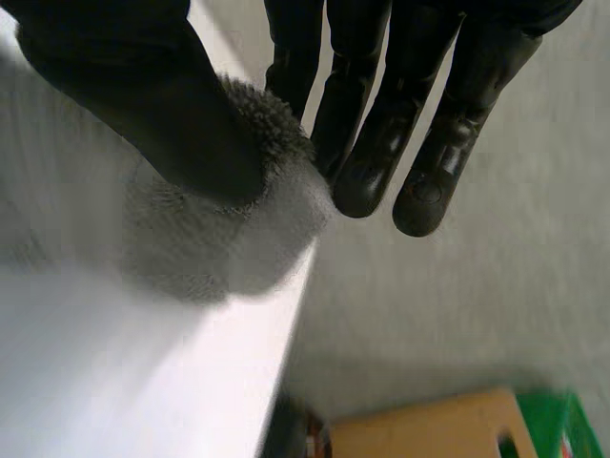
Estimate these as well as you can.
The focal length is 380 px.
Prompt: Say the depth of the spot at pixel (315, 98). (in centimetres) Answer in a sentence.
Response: The distance between the lens and the spot at pixel (315, 98) is 62.5 centimetres.

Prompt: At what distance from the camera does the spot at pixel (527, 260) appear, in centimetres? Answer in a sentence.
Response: The distance from the camera to the spot at pixel (527, 260) is 69.5 centimetres.

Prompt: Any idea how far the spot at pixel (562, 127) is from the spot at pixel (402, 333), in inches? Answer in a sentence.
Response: The segment joining the spot at pixel (562, 127) and the spot at pixel (402, 333) has a length of 20.1 inches.

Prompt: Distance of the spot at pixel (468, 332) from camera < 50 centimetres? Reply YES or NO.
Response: NO

